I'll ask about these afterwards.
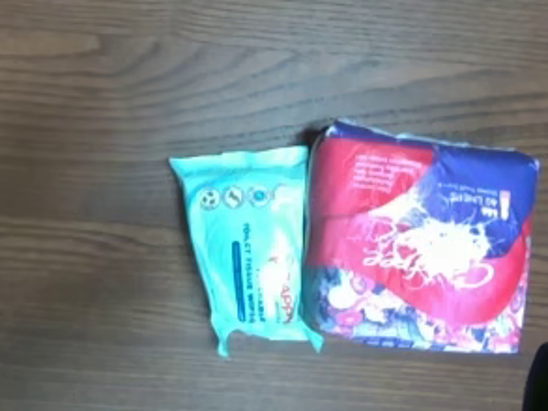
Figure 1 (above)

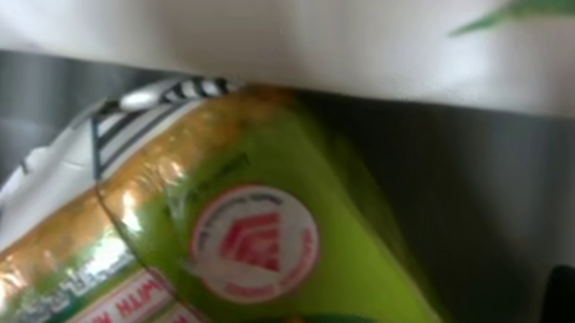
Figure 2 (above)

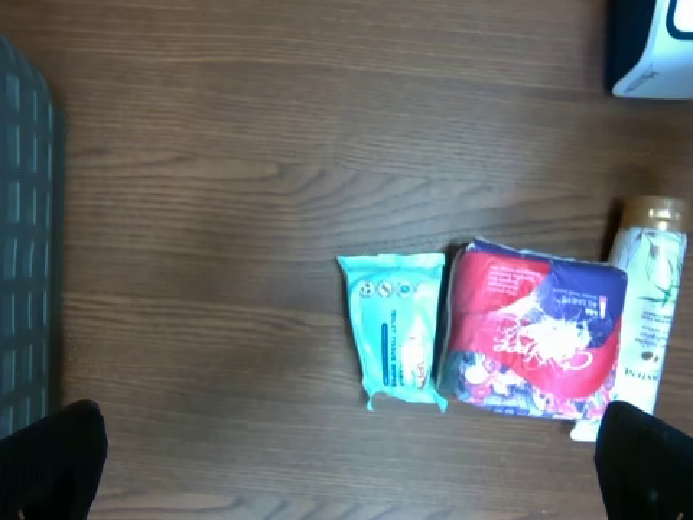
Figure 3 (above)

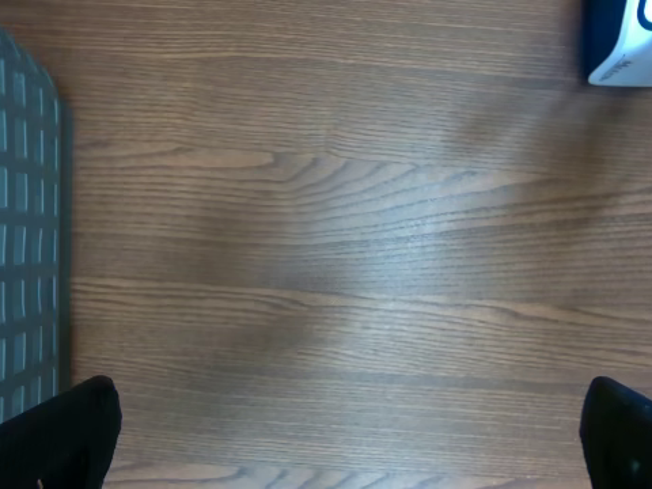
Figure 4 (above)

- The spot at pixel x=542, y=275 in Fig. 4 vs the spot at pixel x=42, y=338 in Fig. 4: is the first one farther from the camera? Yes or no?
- Yes.
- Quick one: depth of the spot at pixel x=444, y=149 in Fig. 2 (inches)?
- Roughly 3.8 inches.
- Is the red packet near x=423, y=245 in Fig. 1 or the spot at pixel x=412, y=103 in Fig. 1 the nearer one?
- The red packet near x=423, y=245 in Fig. 1.
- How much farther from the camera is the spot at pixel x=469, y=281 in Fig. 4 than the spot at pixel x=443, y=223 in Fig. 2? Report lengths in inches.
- 11.9 inches.
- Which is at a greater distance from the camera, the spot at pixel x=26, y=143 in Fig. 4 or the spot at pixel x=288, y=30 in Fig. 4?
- The spot at pixel x=288, y=30 in Fig. 4.
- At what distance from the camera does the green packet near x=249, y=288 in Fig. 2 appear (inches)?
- Roughly 2.5 inches.
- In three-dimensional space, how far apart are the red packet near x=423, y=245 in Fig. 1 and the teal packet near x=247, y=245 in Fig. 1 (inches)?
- Roughly 4.0 inches.
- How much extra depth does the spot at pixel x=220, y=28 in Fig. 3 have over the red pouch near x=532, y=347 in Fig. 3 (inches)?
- Roughly 2.1 inches.
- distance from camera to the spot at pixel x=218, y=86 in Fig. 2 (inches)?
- Roughly 2.8 inches.
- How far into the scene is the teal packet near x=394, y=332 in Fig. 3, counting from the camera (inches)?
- Roughly 14.6 inches.
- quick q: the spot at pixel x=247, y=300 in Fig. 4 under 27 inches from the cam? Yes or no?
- Yes.
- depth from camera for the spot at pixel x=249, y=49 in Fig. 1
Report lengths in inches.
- Roughly 15.8 inches.
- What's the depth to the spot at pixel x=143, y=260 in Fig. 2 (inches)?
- Roughly 2.5 inches.
